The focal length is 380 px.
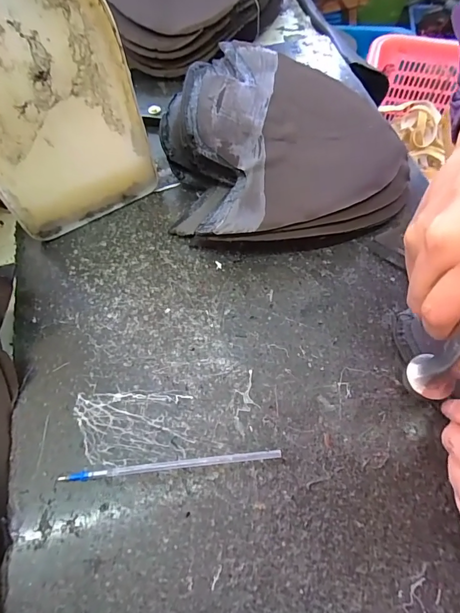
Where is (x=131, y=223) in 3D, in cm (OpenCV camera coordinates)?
(-8.1, -6.8, 31.0)

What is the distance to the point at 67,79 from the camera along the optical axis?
0.761 feet

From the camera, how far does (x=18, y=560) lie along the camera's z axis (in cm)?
20.1

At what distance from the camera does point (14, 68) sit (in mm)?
212

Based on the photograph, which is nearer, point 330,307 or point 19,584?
point 19,584

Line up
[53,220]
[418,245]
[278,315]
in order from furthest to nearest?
[53,220] → [278,315] → [418,245]

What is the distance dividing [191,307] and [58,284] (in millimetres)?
104

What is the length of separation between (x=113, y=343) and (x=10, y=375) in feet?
0.21

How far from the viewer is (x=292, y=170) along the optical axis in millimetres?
297

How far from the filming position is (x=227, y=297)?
274 mm

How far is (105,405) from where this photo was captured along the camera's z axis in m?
0.24

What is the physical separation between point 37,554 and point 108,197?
247mm

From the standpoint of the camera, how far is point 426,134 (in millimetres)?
610

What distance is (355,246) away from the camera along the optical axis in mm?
292

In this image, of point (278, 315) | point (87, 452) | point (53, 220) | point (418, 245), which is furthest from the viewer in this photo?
point (53, 220)

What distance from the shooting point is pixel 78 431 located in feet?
0.76

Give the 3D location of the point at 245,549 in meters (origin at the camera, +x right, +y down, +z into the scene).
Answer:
(0.008, 0.128, 0.200)

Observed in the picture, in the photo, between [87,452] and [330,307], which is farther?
[330,307]

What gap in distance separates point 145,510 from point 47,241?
0.694 feet

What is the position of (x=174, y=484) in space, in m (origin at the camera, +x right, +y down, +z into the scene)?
(-0.031, 0.101, 0.216)

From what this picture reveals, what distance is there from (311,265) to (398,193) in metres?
0.10

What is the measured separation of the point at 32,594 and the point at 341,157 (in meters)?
0.35

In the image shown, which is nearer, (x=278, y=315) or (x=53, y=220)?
(x=278, y=315)
